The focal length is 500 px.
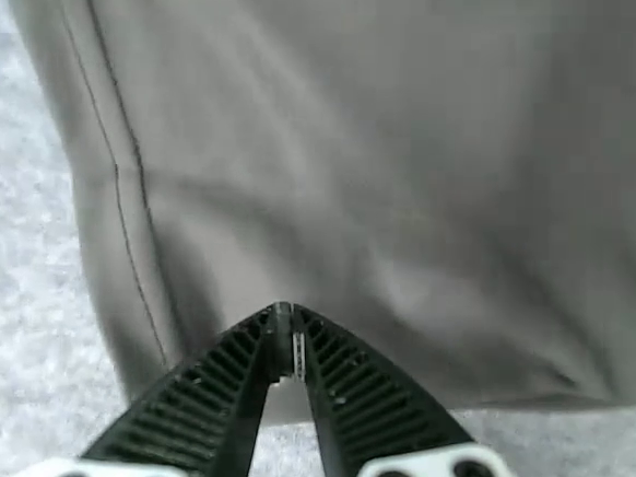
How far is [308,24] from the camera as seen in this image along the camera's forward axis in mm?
129

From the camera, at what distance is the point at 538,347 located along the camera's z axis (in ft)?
0.561

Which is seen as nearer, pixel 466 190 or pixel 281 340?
pixel 281 340

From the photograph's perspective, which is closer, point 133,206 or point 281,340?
point 281,340

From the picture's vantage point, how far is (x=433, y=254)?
15.8cm

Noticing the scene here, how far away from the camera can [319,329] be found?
12.1cm

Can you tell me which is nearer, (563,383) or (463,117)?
(463,117)

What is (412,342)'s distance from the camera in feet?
0.556

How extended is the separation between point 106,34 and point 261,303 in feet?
0.294

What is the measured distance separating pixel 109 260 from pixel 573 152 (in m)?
0.142

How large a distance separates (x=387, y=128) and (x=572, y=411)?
128 millimetres

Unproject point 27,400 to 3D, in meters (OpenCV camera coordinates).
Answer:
(-0.103, 0.058, 0.176)

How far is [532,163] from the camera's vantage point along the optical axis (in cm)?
14.6

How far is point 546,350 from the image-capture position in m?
0.172

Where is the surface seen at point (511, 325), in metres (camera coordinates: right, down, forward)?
(0.065, 0.029, 0.168)

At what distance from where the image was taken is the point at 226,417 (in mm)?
89

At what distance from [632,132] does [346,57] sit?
8.5 cm

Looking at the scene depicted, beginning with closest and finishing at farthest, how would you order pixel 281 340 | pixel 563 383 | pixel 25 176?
pixel 281 340 < pixel 25 176 < pixel 563 383

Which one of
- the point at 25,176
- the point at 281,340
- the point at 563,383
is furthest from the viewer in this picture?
the point at 563,383

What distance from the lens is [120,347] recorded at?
0.535ft

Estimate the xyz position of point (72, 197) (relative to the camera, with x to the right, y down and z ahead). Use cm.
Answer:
(-7.3, -1.2, 14.7)

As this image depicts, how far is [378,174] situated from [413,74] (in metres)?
0.029

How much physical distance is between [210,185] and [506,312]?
10.5 centimetres
